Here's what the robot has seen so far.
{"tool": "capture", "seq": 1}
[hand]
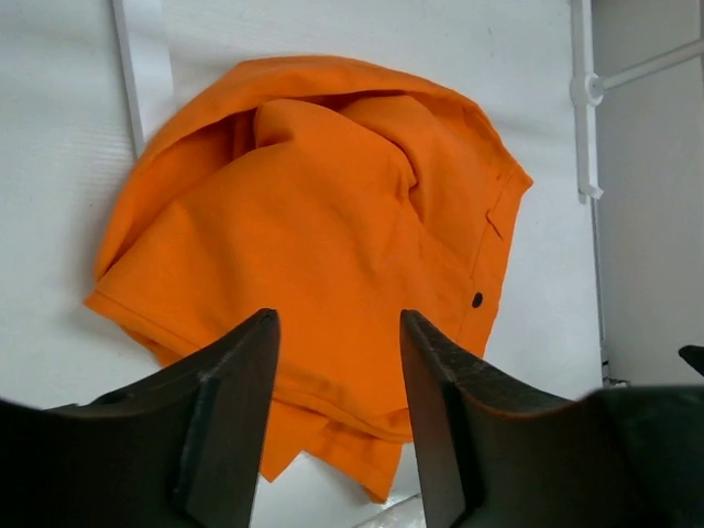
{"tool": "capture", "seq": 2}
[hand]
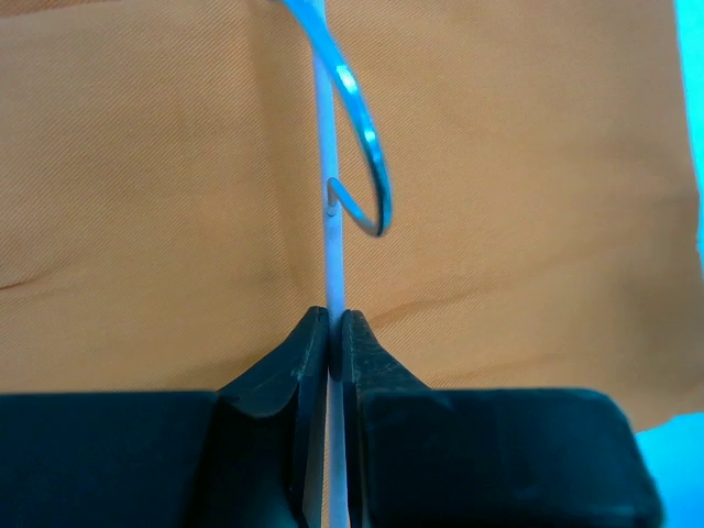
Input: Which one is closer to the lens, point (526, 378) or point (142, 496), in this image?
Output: Point (142, 496).
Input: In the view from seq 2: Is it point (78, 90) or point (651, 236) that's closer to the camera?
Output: Point (78, 90).
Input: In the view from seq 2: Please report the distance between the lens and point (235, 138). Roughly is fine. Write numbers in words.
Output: One hundred seventy-six millimetres.
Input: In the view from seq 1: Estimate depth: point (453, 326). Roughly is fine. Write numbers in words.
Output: Five hundred four millimetres.
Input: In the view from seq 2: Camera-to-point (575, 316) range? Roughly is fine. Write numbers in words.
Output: Two hundred twenty-seven millimetres.
